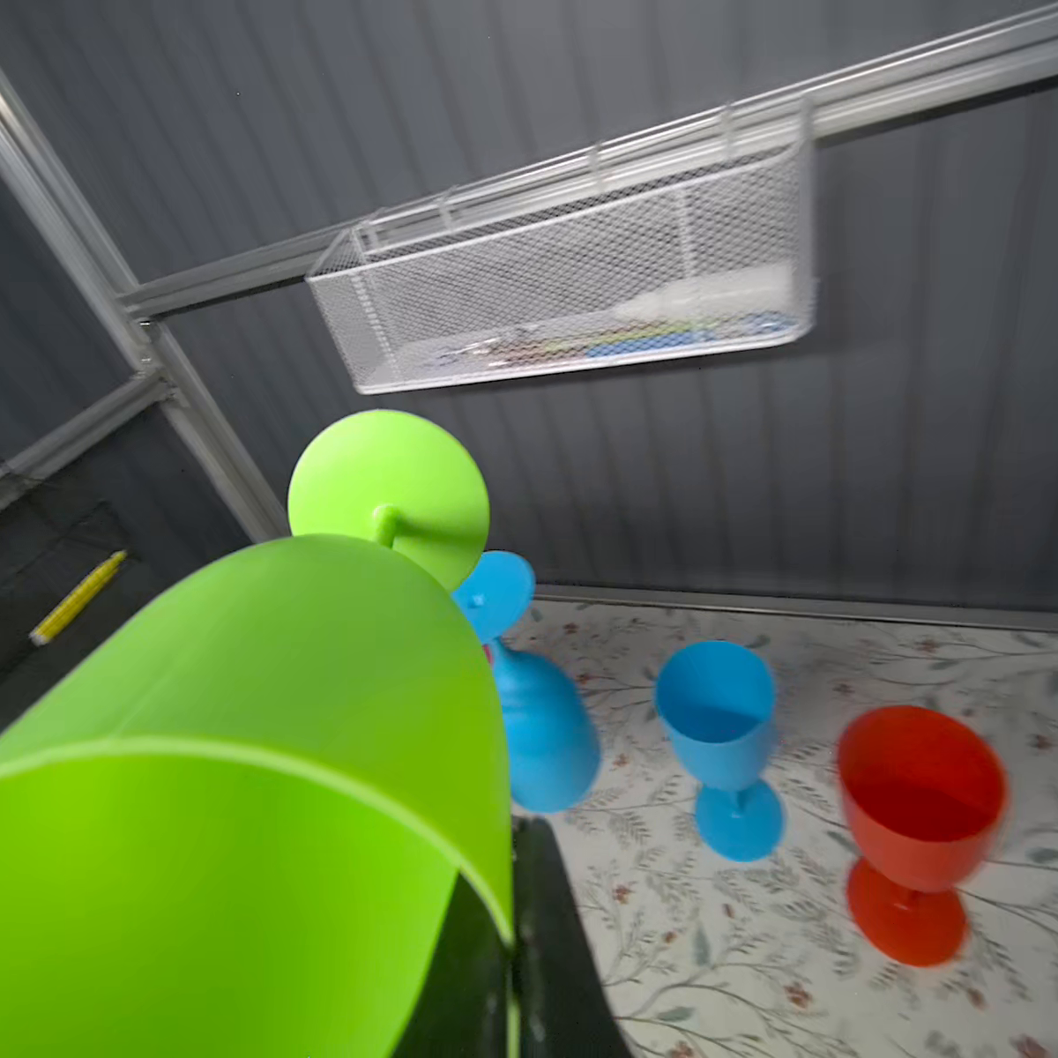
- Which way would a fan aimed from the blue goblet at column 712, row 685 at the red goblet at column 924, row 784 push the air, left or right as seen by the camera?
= right
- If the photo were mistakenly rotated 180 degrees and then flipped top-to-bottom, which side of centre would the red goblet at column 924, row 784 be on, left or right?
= left
